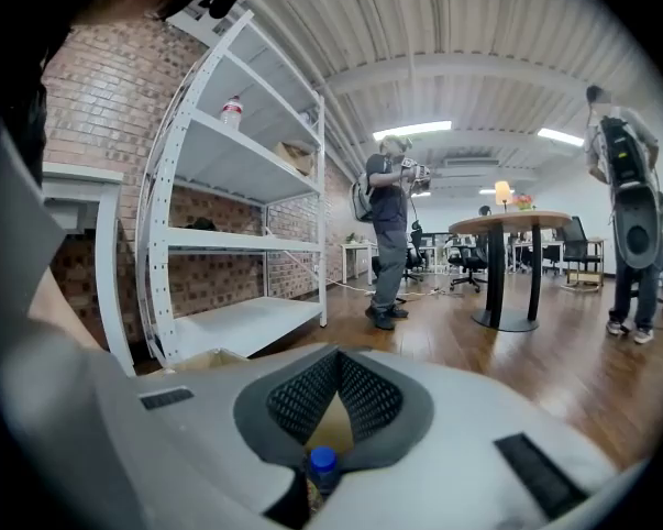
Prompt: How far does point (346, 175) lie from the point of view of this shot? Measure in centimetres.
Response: 346.8 centimetres or so.

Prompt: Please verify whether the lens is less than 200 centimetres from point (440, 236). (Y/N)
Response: N.

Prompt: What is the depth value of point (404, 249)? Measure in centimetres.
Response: 112.6 centimetres, roughly.

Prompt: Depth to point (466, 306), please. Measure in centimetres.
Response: It's 133.4 centimetres away.

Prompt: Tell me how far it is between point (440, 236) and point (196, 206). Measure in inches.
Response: Estimated: 230.3 inches.

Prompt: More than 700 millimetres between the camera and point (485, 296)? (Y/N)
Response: Y.

